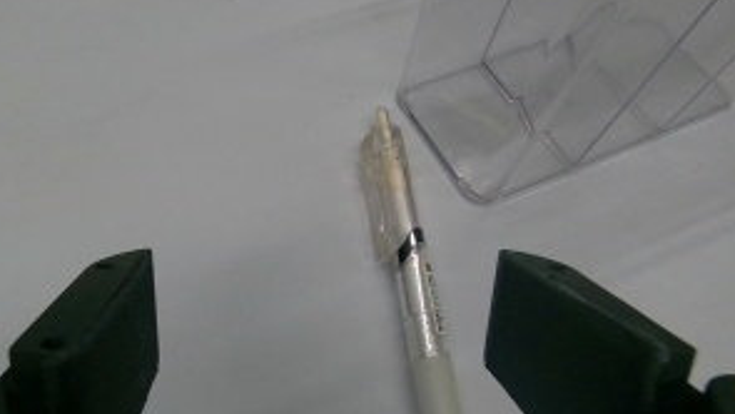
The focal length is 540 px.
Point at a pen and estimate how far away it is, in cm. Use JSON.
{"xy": [414, 308], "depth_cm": 16.7}
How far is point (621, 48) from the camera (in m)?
0.153
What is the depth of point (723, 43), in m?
0.177
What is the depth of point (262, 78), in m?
0.214
